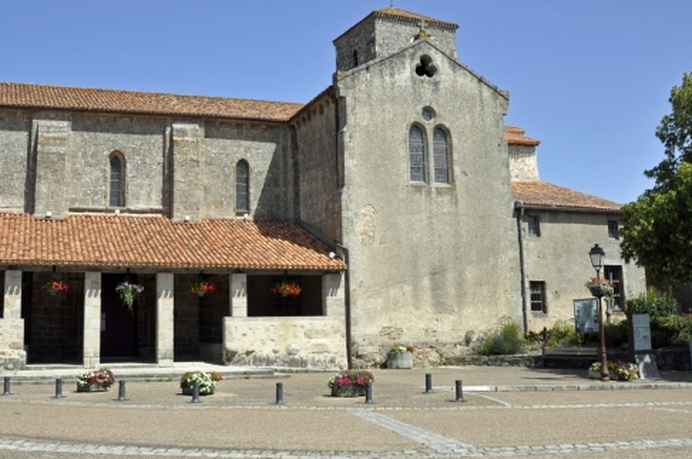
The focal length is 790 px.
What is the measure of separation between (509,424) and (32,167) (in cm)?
2054

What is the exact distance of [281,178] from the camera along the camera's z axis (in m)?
30.6

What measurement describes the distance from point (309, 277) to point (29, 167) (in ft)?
35.0

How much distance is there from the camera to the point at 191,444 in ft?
34.7

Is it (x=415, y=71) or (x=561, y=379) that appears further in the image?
(x=415, y=71)

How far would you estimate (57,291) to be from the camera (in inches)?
963

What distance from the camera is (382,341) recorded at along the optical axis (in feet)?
86.9

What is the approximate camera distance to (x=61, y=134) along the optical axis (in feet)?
88.8

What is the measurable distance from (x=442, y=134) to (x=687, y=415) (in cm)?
1629

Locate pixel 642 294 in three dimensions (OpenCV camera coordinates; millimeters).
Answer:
(11485, 2484, 31020)

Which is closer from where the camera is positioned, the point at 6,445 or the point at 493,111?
the point at 6,445

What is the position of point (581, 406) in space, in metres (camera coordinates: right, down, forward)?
(4.49, 3.37, 15.38)

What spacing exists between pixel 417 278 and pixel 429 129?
5.40 m

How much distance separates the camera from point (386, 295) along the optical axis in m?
26.7

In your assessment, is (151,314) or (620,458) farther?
(151,314)

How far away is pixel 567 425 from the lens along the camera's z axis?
41.3ft

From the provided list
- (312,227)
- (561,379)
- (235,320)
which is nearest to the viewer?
(561,379)

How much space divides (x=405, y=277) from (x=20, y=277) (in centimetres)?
1226

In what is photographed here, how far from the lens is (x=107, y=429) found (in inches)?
463

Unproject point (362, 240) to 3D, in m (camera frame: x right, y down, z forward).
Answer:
(0.55, 0.35, 26.56)

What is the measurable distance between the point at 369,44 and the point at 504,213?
28.6 ft

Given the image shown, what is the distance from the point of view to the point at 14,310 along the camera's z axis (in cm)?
2272

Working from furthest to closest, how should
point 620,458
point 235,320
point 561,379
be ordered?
point 235,320
point 561,379
point 620,458
